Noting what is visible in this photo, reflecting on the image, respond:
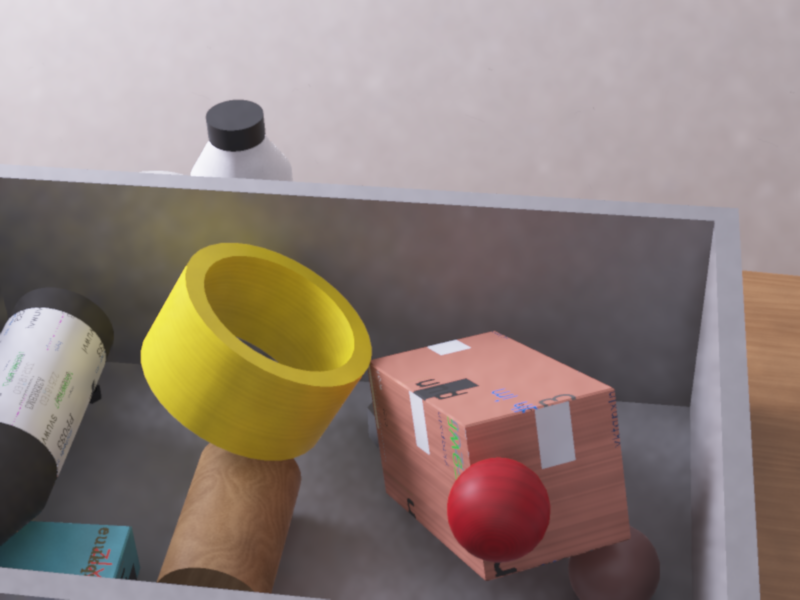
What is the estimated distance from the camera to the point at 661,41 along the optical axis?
3.491ft

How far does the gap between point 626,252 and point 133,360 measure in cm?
27.1

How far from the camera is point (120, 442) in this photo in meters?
0.737

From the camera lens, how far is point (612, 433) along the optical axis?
1.962 ft

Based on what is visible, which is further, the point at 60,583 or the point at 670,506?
the point at 670,506

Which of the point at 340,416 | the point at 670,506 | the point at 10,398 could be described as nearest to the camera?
the point at 10,398

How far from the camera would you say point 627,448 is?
0.724 meters

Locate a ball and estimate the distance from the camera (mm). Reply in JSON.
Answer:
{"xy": [498, 510], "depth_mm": 543}

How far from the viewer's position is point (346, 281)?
2.383ft

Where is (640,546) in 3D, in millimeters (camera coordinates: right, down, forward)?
(103, 105, 627)

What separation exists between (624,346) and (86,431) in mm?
274

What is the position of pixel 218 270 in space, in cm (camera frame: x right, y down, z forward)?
(-8.4, -1.4, 68.1)

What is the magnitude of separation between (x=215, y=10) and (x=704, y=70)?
37.1 centimetres

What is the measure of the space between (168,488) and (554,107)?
52.3 centimetres

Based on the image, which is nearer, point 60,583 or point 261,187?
point 60,583

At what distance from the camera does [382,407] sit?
675 mm

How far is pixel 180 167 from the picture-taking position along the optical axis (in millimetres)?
1225

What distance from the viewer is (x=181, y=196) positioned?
0.708 meters
